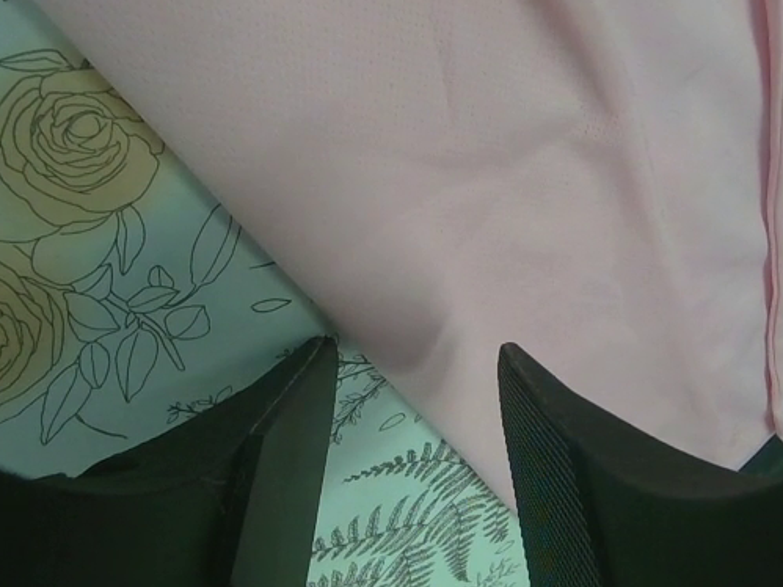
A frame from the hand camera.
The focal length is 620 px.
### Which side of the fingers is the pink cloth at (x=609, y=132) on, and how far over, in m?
right: 0.053

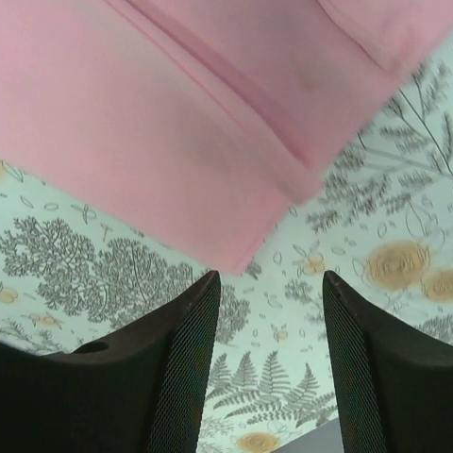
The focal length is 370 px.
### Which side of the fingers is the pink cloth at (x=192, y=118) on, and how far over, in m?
left: 0.036

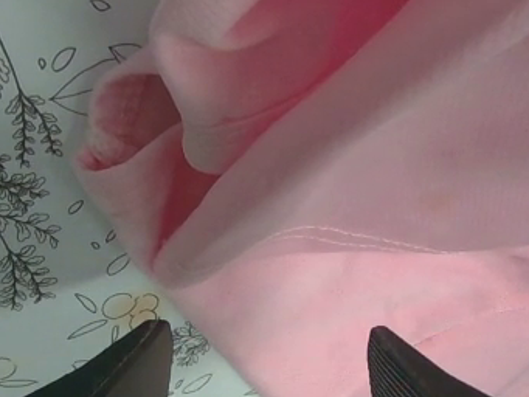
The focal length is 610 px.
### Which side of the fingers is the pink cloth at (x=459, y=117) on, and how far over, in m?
right: 0.038

